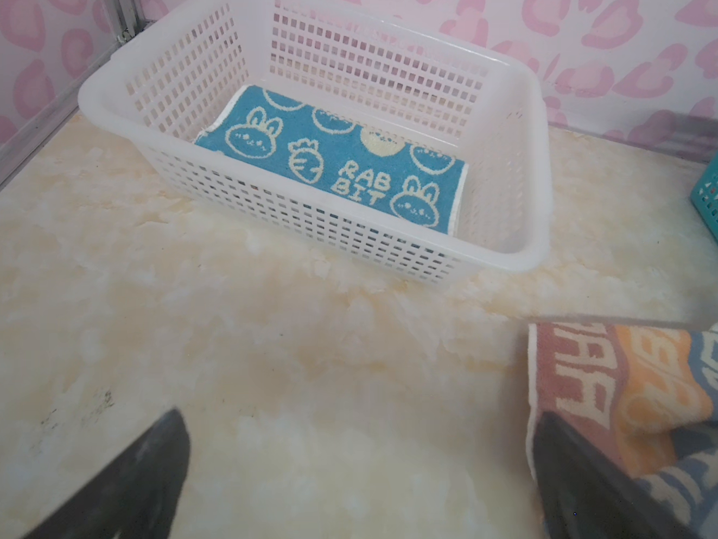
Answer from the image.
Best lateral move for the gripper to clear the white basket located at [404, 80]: left.
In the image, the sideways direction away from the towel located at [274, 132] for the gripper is right.
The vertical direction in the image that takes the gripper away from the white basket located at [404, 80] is down.
